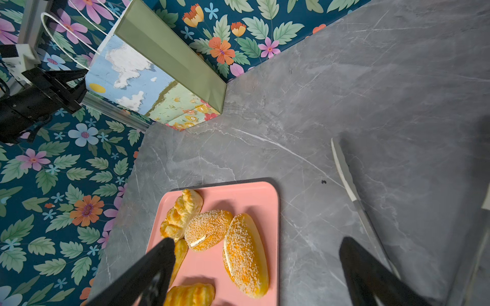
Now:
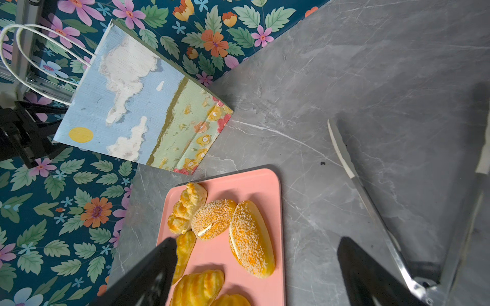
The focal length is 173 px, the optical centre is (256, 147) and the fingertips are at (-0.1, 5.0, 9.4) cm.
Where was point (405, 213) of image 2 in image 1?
[407, 243]
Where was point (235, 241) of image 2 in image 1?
[229, 257]
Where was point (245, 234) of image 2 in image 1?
[240, 250]
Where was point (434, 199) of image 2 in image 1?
[437, 231]
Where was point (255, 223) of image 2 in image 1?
[251, 239]
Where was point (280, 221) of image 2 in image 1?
[276, 239]
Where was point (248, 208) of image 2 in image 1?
[245, 223]
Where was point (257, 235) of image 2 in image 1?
[252, 252]
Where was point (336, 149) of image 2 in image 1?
[338, 169]
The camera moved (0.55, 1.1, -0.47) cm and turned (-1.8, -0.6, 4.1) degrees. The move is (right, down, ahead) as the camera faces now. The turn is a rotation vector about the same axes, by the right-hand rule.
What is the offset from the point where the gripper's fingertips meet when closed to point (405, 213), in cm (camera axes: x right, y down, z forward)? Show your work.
In image 1: (407, 243)
Lens distortion: small, but non-square pixels can throw off triangulation
Estimated depth ≈ 20.2 cm
Right of the camera ≈ 17.5 cm
Down from the camera ≈ 7.3 cm
Offset = (right, down, depth) - fingertips = (17.5, 7.3, 20.2) - (-0.1, 5.0, 9.4) = (17.6, 2.3, 10.8) cm
If I closed now, would that point be between the fingertips? no
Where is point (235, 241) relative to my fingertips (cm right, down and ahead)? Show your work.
In image 1: (229, 257)
Lens distortion: small, but non-square pixels can throw off triangulation
Estimated depth ≈ 26.5 cm
Right of the camera ≈ -3.3 cm
Down from the camera ≈ 13.6 cm
Offset = (right, down, depth) - fingertips = (-3.3, 13.6, 26.5) - (-0.1, 5.0, 9.4) = (-3.2, 8.6, 17.1) cm
If I closed now, would that point be between the fingertips? no
